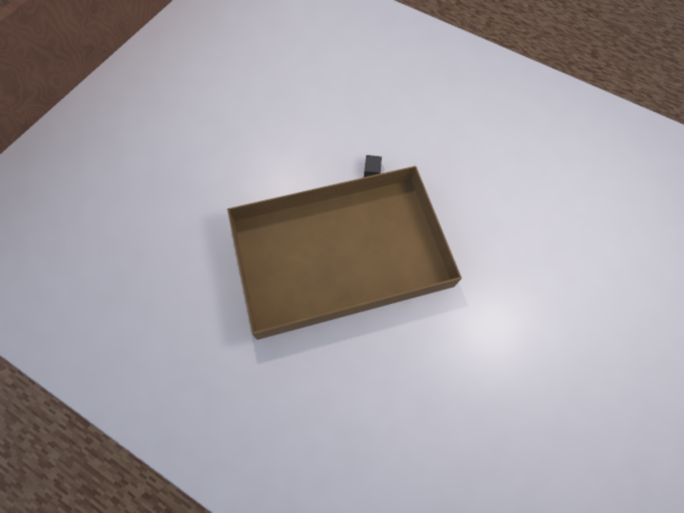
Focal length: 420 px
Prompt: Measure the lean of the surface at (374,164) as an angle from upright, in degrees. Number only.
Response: 90

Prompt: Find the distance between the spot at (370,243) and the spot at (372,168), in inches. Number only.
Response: 6

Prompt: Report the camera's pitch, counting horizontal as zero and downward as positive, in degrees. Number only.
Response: 68

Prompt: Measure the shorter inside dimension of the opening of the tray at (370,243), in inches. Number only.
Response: 9

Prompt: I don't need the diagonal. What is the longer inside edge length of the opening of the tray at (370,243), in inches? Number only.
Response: 13

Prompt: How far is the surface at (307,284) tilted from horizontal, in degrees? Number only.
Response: 0

